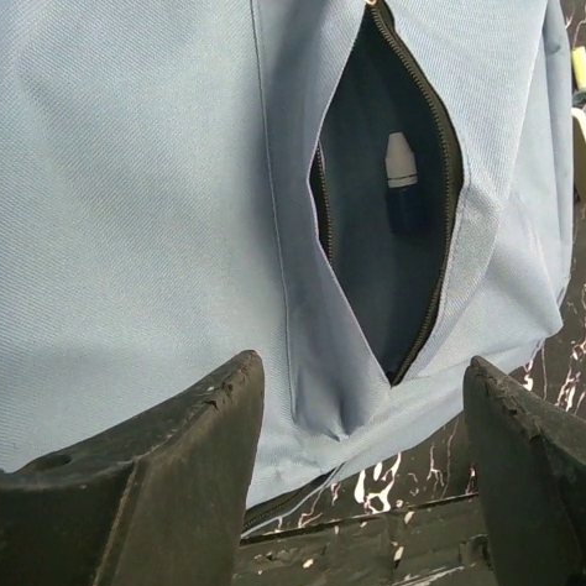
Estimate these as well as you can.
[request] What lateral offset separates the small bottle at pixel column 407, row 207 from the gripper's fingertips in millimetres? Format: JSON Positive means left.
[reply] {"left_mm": -19}
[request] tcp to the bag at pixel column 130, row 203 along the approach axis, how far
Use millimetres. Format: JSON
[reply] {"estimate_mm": 83}
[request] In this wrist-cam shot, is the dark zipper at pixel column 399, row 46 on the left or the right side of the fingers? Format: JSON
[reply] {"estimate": "right"}
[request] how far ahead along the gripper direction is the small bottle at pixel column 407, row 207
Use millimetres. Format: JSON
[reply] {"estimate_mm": 101}
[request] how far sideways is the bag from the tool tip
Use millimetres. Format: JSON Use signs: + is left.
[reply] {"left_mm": 93}
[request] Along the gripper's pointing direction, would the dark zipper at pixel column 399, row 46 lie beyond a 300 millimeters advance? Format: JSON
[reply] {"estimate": false}
